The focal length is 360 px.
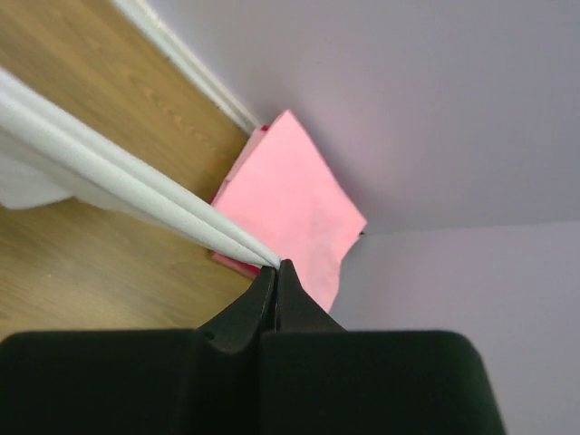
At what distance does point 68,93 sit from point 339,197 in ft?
1.369

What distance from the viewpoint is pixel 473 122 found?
17.90 inches

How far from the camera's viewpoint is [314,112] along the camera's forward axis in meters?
0.548

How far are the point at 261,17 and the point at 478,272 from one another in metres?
0.502

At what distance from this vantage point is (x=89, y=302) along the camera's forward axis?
41.9 cm

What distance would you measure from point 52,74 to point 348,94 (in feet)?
1.205

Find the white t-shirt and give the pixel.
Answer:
[110, 181]

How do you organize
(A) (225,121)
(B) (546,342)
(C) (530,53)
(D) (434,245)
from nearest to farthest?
(C) (530,53) < (B) (546,342) < (A) (225,121) < (D) (434,245)

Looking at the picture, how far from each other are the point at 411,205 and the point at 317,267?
0.219 meters

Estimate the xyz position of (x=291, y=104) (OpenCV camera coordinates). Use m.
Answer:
(-0.001, -0.178, 0.551)

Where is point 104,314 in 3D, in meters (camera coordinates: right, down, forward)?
(-0.226, 0.113, 0.429)

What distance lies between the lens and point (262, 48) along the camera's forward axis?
48.5 centimetres

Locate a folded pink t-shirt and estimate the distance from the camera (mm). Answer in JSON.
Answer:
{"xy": [290, 204], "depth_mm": 539}

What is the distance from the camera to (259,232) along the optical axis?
0.499 meters

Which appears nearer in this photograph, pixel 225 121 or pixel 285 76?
pixel 285 76

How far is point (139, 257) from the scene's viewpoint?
18.25 inches

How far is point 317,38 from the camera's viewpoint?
44.1 cm

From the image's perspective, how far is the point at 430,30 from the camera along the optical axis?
1.247 feet
